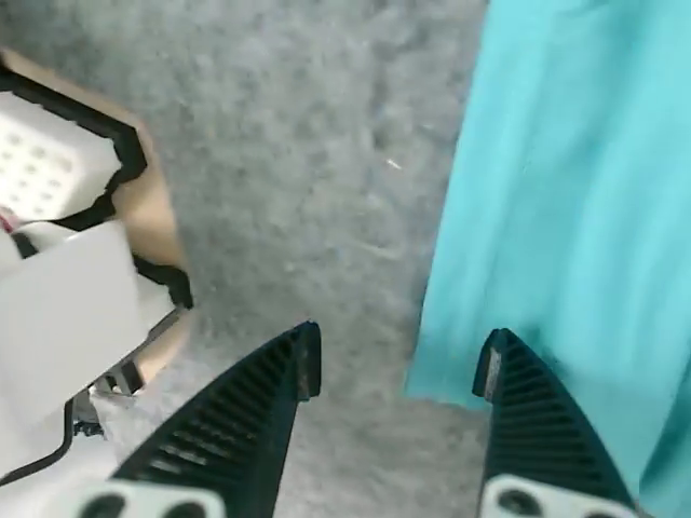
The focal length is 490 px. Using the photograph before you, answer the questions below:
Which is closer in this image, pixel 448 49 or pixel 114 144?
pixel 448 49

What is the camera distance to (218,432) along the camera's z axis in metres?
0.091

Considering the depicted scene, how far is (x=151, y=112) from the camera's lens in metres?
0.155

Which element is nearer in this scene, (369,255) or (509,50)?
(509,50)

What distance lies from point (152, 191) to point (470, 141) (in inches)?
4.25

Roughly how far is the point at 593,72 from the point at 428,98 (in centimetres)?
3.7

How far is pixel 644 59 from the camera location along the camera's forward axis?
10.3 centimetres

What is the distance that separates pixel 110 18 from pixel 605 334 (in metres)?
0.165

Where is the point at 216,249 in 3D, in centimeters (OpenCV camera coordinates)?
(-4.3, -0.2, 17.0)

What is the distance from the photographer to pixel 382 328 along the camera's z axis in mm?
159

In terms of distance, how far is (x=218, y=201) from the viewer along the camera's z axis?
0.160 metres

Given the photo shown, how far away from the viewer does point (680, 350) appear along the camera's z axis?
124mm

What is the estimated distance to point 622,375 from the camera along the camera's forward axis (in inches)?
5.22

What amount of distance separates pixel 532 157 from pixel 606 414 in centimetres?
7.5

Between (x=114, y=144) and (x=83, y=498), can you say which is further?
(x=114, y=144)

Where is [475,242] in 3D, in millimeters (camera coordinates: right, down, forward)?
(36, -3, 131)

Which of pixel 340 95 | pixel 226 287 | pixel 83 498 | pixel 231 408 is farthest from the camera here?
pixel 226 287

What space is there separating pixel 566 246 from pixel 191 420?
0.097m

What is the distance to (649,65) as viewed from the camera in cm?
10.3

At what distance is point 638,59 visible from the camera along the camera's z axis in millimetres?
104

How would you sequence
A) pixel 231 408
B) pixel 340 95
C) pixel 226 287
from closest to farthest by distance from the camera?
pixel 231 408
pixel 340 95
pixel 226 287

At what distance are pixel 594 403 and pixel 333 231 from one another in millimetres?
88

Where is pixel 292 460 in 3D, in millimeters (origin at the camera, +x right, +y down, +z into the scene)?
(-19, 84, 201)
